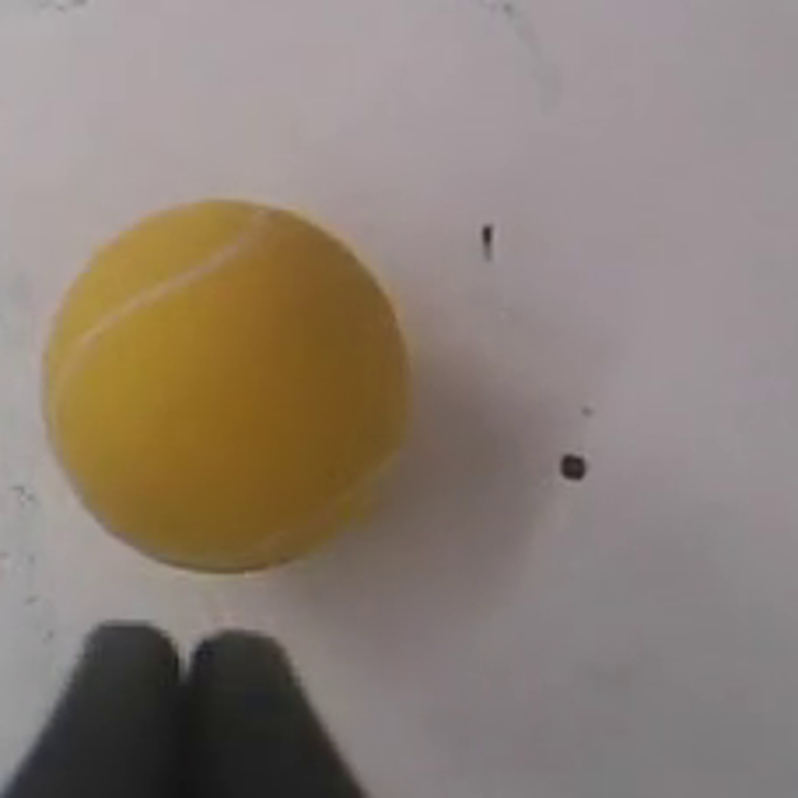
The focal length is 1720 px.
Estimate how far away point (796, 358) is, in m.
0.291
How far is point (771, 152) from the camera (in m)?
0.300
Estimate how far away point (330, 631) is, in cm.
30.2
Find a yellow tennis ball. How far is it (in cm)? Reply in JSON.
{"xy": [225, 376], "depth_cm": 25.1}
